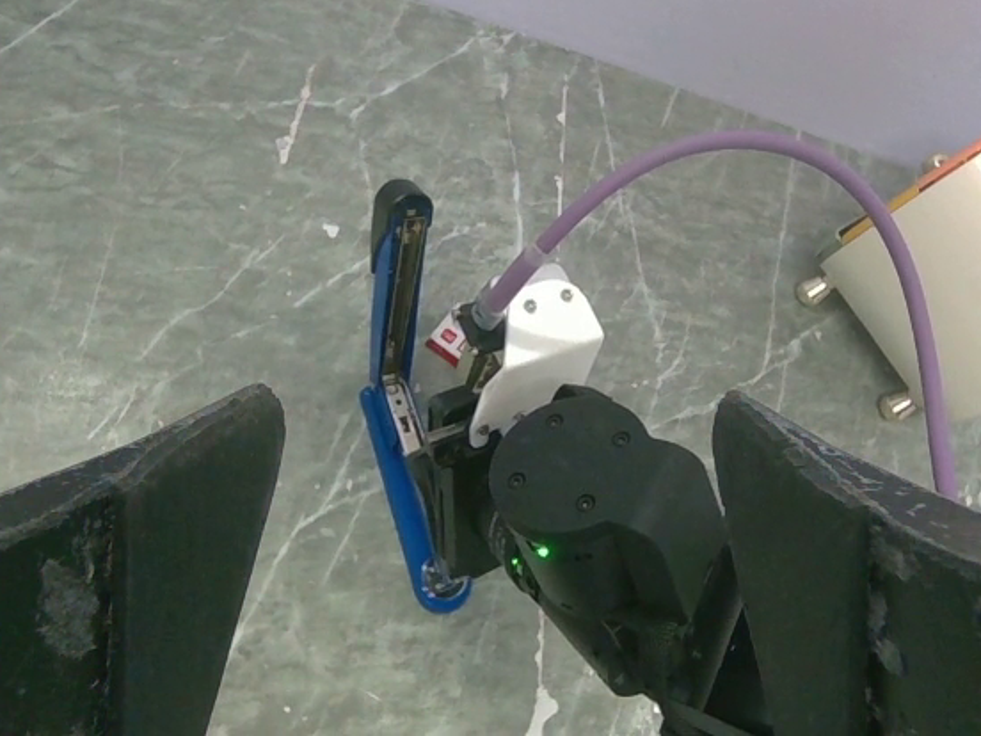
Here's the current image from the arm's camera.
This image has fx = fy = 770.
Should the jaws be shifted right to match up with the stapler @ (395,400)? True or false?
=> False.
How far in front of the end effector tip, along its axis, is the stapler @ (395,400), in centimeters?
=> 18.9 centimeters forward.
